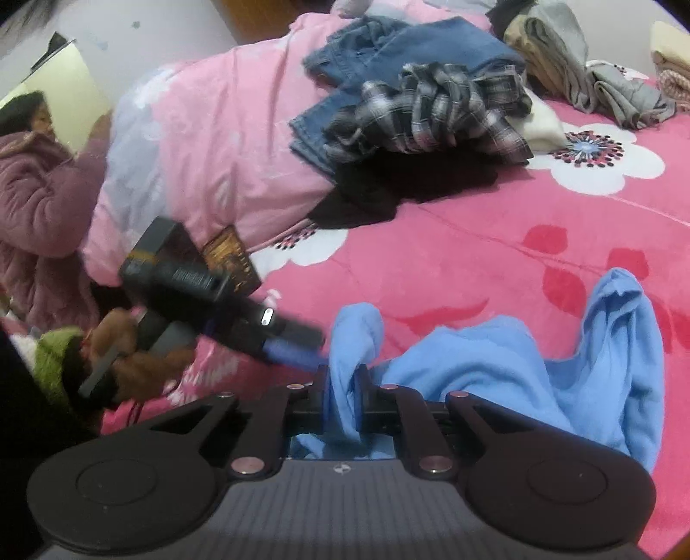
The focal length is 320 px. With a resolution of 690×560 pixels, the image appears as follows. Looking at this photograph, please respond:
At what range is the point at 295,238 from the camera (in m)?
0.47

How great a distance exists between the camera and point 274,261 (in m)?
0.45

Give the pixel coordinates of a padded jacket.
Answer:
(39,207)

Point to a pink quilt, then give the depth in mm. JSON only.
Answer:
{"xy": [207, 142], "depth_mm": 462}

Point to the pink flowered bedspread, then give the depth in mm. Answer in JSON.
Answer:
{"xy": [475, 241], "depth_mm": 307}

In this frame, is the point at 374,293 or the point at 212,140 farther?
the point at 212,140

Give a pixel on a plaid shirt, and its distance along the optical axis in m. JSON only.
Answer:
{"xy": [436, 108], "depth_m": 0.302}

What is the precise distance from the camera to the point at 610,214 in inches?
9.44

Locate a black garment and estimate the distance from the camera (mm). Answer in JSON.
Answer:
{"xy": [410, 181], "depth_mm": 384}

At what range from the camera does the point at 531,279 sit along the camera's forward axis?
0.25 meters

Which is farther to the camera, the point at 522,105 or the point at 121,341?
the point at 522,105

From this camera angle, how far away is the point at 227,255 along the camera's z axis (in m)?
0.48

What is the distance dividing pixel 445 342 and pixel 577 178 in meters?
0.33

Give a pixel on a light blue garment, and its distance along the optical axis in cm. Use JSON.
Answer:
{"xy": [496, 366], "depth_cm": 12.6}

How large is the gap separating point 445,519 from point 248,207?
0.50 m

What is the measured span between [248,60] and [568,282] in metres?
0.63

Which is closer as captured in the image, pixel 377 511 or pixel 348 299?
pixel 377 511

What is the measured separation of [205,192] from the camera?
473mm

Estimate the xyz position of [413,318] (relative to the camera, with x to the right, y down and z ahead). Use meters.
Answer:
(0.064, 0.023, 0.284)

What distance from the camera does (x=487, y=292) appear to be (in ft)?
0.86

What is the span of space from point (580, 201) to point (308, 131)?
15.30 inches

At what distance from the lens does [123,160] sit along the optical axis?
463mm

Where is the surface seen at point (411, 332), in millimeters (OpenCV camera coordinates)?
(60, 35, 274)
